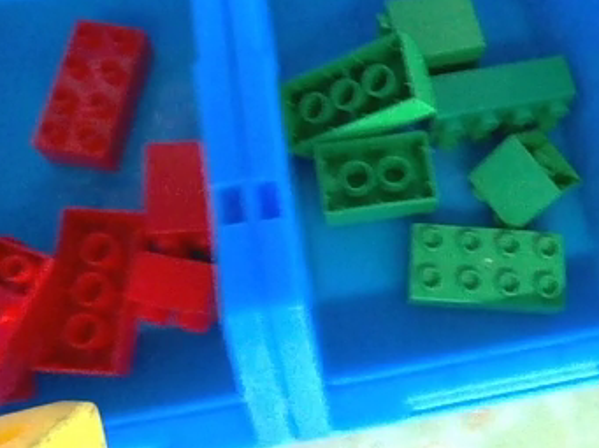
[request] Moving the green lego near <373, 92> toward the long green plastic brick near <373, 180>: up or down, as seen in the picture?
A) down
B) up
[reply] A
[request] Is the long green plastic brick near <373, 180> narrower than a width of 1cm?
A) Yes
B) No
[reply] B
